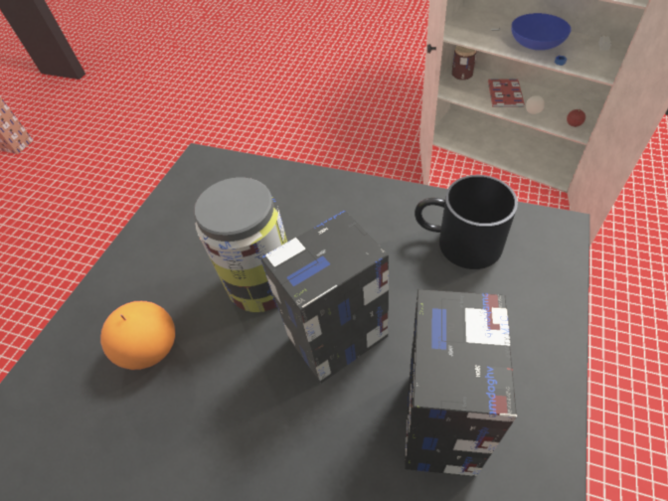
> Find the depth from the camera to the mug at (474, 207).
62.3 cm
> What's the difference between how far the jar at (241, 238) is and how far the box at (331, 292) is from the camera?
6.8 cm
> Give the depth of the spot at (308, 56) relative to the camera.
257.3 cm
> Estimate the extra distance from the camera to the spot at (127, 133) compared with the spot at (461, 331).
191.9 cm
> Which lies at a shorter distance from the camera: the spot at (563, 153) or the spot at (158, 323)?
The spot at (158, 323)
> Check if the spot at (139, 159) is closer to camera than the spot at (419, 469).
No
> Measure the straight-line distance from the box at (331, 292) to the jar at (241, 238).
12.4 cm
